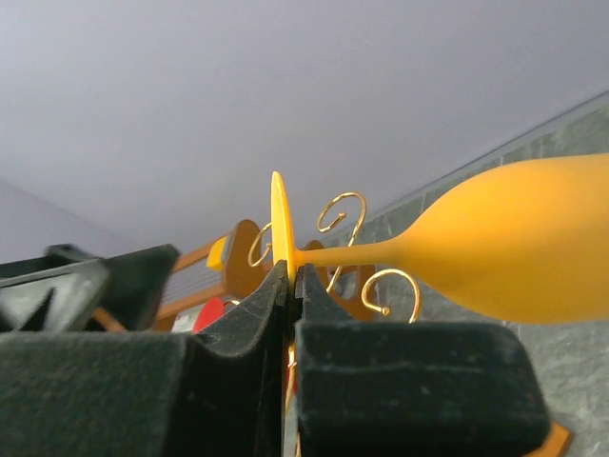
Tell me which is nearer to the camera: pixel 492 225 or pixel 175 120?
pixel 492 225

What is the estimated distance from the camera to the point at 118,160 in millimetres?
730

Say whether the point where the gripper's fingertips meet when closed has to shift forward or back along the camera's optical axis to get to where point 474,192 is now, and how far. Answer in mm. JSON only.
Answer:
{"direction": "forward", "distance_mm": 19}

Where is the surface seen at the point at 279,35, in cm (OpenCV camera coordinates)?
(-4.7, -27.5, 53.9)

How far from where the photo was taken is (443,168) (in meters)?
0.722

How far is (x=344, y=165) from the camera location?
729 mm

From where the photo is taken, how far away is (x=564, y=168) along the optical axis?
0.160 m

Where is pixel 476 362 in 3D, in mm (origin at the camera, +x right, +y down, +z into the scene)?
(14, 12, 32)

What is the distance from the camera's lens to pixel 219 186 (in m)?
0.780

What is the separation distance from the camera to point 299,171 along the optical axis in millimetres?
745

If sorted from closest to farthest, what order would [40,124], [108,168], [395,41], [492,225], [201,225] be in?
[492,225]
[395,41]
[40,124]
[108,168]
[201,225]

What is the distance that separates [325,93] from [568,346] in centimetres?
48.7

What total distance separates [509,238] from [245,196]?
2.265 ft

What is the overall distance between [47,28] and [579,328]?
81.7cm

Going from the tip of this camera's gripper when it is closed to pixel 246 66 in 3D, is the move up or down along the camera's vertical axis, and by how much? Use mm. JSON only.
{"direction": "up", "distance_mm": 264}

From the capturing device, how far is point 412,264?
0.172 metres

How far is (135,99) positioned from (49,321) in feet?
1.737

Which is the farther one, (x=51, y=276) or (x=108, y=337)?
(x=51, y=276)

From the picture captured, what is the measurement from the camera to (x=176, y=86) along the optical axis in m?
0.606

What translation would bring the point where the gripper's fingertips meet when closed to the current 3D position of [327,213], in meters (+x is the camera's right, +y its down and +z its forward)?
(0.039, -0.044, 0.686)

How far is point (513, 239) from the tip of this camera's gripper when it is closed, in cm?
8.8

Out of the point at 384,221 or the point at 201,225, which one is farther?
the point at 201,225

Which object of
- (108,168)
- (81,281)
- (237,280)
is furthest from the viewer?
(108,168)

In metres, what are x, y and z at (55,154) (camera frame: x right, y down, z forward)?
(-0.498, -0.138, 0.720)

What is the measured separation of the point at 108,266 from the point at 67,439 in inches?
7.97

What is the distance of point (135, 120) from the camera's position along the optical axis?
2.158ft

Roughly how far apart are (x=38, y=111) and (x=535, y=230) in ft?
2.552
